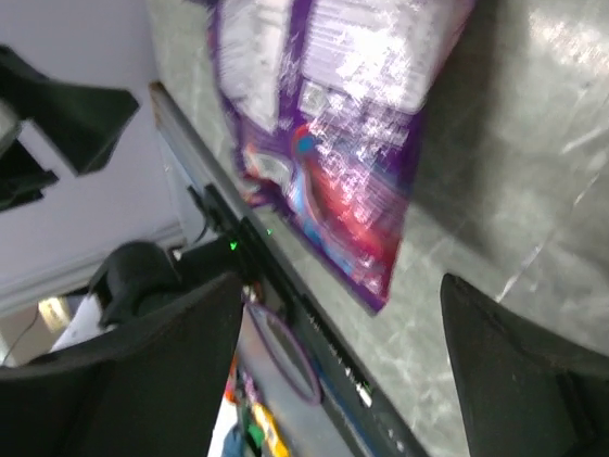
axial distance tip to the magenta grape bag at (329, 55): 7.1 centimetres
